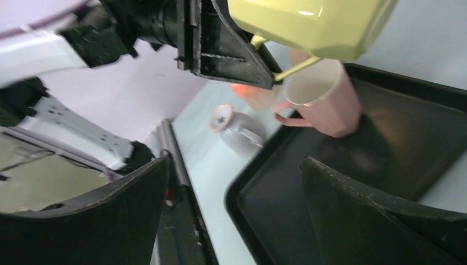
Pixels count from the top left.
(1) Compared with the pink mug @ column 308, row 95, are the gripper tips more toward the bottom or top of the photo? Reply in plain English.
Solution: The gripper tips are closer to the bottom edge than the pink mug @ column 308, row 95.
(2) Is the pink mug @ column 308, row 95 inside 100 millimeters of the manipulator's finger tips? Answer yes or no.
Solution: no
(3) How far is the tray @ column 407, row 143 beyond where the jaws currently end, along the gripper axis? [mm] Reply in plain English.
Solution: The remaining forward travel before the fingers are even with the tray @ column 407, row 143 is 104 millimeters.
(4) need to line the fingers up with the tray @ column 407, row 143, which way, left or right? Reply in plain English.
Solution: The lateral correction needed for the tray @ column 407, row 143 is to the right.
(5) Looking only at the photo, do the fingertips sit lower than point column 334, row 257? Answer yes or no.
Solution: No.
